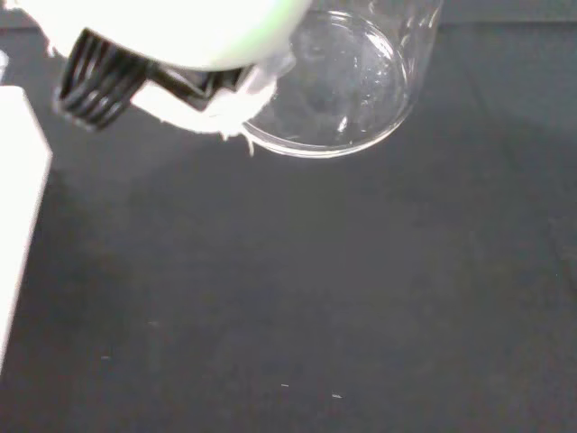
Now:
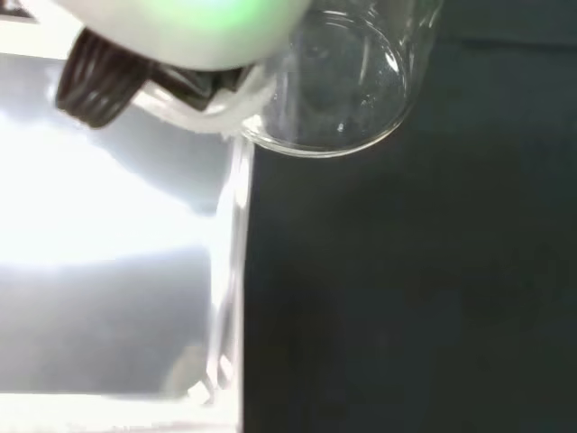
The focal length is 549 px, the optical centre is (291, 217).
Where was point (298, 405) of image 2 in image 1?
[59, 371]
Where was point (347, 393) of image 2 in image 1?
[111, 357]
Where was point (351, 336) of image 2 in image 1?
[127, 303]
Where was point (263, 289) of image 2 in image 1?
[46, 266]
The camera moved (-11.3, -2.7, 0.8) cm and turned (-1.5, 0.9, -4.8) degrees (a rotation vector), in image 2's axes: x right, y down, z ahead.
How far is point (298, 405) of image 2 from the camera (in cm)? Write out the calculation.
Match in image 1: (59, 371)
Lens distortion: small
Corrected for the turn = (59, 371) rotated by (1.5, -0.9, 4.8) degrees = (39, 336)
Parallax in x = 39 - 298 = -259 px
Pixels from centre = 39 - 291 = -252 px
Depth = (focal length * move right - pixels from centre * move ahead) / parallax = (549 * (-11.3) - (-252) * 0.8) / (-259) = (-6203.7 - (-201.6)) / (-259) = -6002.1 / (-259) = 23.2 cm
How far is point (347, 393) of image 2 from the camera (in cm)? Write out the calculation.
Match in image 1: (111, 357)
Lens distortion: small
Corrected for the turn = (111, 357) rotated by (1.5, -0.9, 4.8) degrees = (92, 327)
Parallax in x = 92 - 347 = -255 px
Pixels from centre = 92 - 291 = -199 px
Depth = (focal length * move right - pixels from centre * move ahead) / parallax = (549 * (-11.3) - (-199) * 0.8) / (-255) = (-6203.7 - (-159.2)) / (-255) = -6044.5 / (-255) = 23.7 cm
